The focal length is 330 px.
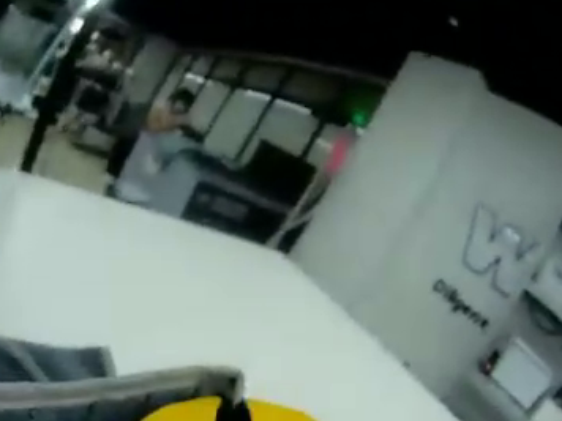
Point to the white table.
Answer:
[93,281]

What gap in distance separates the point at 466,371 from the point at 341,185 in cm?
179.1

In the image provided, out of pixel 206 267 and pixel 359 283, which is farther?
pixel 359 283

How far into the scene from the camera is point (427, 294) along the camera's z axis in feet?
7.37

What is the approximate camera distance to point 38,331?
23.7 cm

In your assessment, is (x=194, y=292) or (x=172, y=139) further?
(x=172, y=139)

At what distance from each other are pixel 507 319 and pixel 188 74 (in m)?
5.39

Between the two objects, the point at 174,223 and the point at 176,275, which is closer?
the point at 176,275

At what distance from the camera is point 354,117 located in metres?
3.72

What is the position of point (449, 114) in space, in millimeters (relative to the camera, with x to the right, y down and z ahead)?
(1415, -815, 2461)

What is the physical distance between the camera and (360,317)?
246.2cm

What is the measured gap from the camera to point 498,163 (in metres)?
2.17

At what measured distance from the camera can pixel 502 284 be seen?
1946 mm

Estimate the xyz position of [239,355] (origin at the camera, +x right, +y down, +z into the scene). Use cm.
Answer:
(-5.2, 19.3, 41.5)

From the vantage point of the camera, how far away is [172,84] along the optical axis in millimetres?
5027

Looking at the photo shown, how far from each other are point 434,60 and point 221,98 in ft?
11.00

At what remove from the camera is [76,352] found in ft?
0.75

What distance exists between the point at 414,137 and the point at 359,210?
0.78 m
